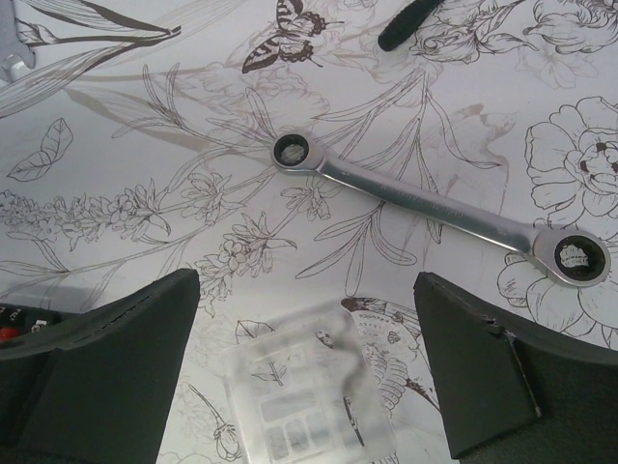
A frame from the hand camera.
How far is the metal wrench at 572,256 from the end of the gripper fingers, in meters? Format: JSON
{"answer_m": 0.19}
